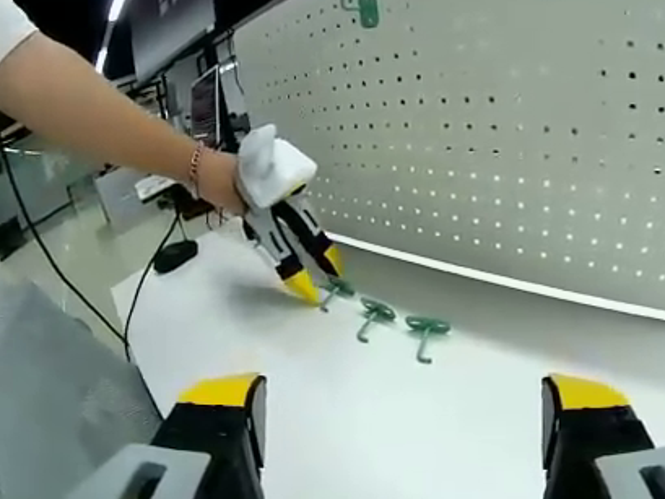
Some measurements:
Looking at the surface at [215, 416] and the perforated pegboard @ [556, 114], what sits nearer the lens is the surface at [215, 416].
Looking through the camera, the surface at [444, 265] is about 40.8 cm away.
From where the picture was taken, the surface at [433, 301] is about 36.5 cm away.
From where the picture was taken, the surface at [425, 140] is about 34.1 cm away.
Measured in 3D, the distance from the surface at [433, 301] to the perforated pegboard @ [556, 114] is 23.3 cm.
